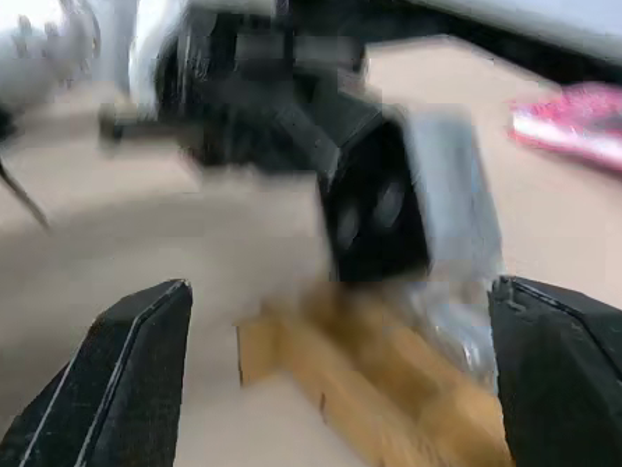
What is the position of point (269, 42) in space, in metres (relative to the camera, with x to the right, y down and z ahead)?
(-0.015, -0.067, 0.195)

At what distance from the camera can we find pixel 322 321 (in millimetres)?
303

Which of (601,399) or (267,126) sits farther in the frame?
(267,126)

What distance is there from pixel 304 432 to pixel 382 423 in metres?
0.049

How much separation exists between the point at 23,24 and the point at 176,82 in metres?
0.100

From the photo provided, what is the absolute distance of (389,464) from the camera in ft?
0.853

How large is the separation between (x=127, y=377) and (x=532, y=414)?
58mm

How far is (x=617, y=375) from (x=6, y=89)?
10.85 inches

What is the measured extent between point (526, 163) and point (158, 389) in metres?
0.559

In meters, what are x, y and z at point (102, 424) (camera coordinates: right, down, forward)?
(-0.023, 0.021, 0.060)

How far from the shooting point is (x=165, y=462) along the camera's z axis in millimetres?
79

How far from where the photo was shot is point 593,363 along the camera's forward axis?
70 mm

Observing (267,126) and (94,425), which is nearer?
(94,425)

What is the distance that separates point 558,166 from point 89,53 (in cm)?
47.5

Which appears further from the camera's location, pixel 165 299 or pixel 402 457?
pixel 402 457

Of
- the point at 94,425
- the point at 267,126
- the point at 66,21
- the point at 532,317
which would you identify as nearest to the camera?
the point at 94,425

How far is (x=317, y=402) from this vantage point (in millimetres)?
299

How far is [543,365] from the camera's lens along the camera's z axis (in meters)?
0.079

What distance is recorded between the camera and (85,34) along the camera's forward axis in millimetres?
253

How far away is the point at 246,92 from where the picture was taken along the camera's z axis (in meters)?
0.181

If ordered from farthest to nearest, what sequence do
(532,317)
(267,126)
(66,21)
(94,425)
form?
1. (66,21)
2. (267,126)
3. (532,317)
4. (94,425)

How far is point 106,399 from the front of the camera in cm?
6.3

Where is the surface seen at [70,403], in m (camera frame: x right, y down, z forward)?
(-0.028, 0.020, 0.062)
